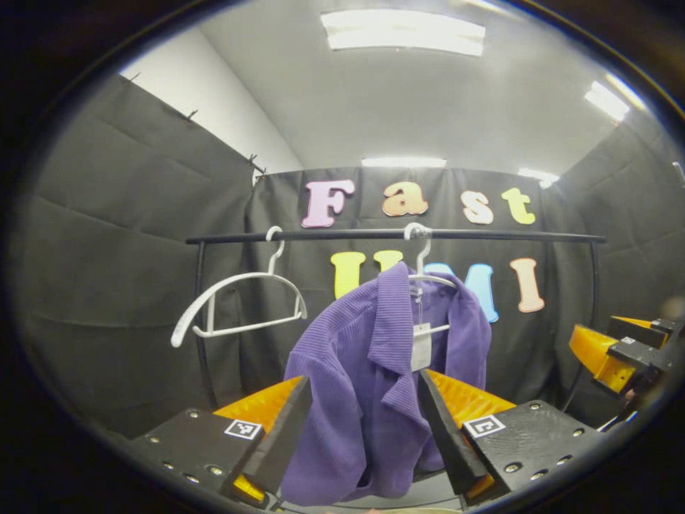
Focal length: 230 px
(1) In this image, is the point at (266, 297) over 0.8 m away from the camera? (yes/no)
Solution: yes
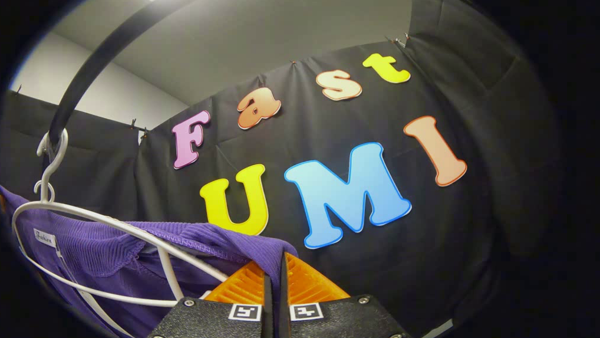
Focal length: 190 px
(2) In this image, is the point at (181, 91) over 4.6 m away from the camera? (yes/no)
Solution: no
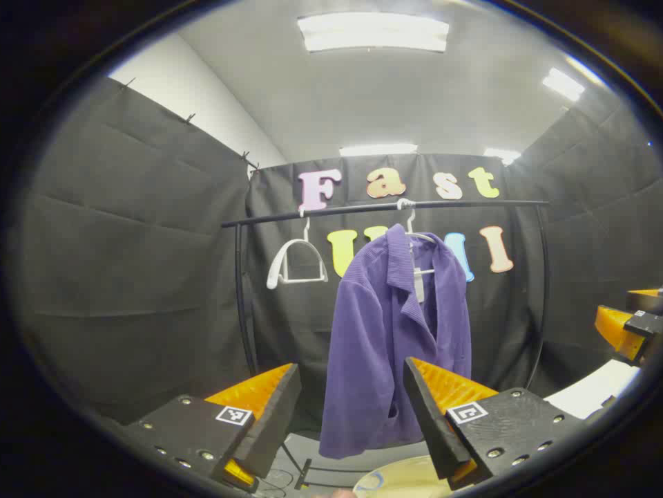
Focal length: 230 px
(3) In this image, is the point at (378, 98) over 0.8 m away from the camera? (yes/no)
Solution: yes
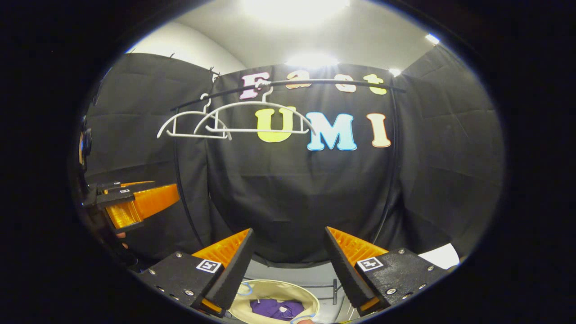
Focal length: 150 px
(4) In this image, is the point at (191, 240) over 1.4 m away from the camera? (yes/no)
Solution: no
